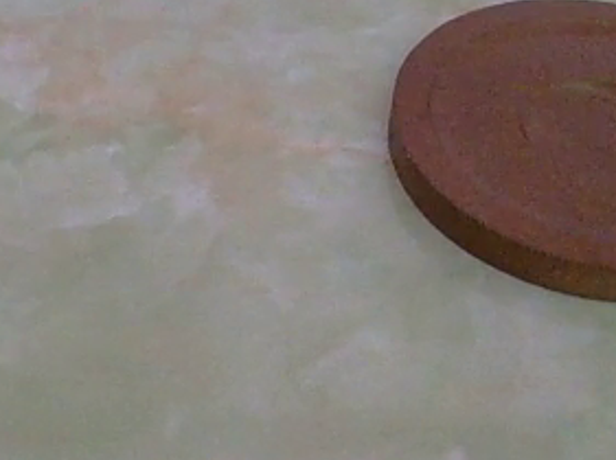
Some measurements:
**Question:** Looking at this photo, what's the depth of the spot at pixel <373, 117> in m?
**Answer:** 0.249 m.

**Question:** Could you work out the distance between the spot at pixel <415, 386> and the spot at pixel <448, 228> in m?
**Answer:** 0.045 m.

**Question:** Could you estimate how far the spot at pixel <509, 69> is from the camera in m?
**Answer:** 0.251 m.

